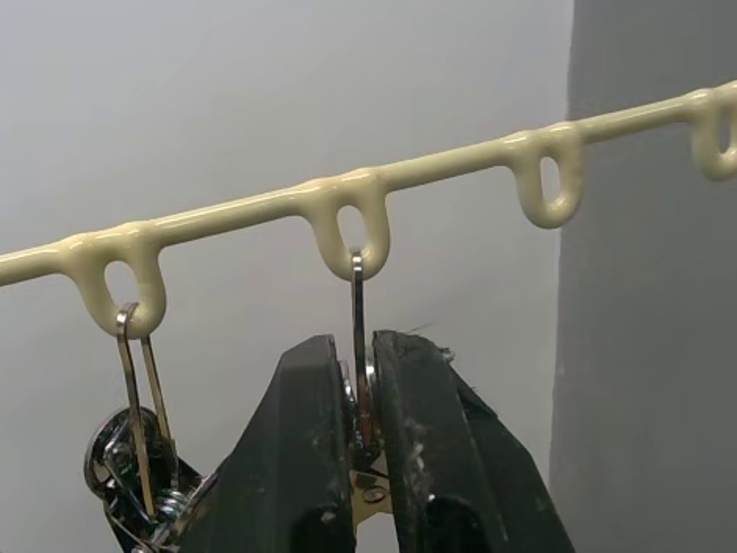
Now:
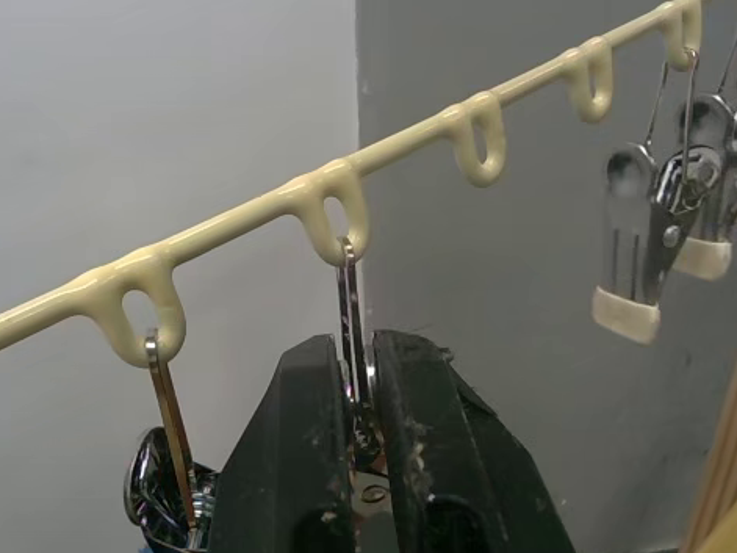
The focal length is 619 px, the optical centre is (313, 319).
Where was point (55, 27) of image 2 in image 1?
[269, 85]
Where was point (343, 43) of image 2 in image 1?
[551, 93]
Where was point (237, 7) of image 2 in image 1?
[441, 61]
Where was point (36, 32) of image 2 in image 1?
[253, 90]
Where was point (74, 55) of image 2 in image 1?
[283, 110]
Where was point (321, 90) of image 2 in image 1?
hidden
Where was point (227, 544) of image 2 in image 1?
on the gripper
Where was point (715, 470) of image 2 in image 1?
out of view
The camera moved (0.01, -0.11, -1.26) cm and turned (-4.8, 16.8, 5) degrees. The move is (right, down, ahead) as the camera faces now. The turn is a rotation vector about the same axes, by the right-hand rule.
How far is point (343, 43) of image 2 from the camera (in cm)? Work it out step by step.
In image 1: (551, 93)
Lens distortion: small
Corrected for the turn = (551, 93) rotated by (4.8, -16.8, -5) degrees = (342, 36)
Parallax in y = 36 − 43 = -7 px, too small to triangulate
Estimated depth ≈ 79.4 cm
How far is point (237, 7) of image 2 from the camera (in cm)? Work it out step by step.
In image 1: (441, 61)
Lens distortion: small
Corrected for the turn = (441, 61) rotated by (4.8, -16.8, -5) degrees = (233, -1)
Parallax in y = -1 − 7 = -8 px, too small to triangulate
Estimated depth ≈ 71.2 cm
